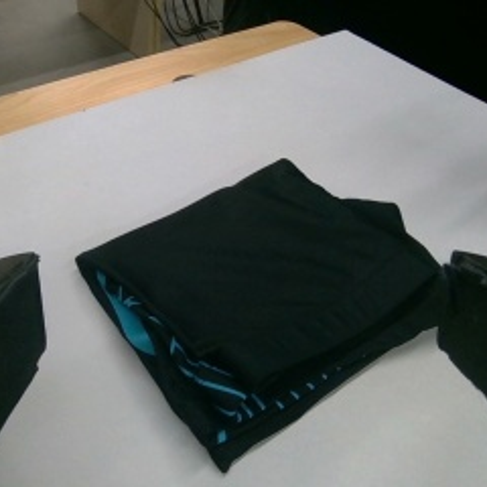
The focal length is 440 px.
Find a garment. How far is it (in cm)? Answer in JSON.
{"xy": [270, 287], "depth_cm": 26.8}
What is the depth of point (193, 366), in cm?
23.8
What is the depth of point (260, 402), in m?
0.232
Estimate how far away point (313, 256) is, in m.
0.285
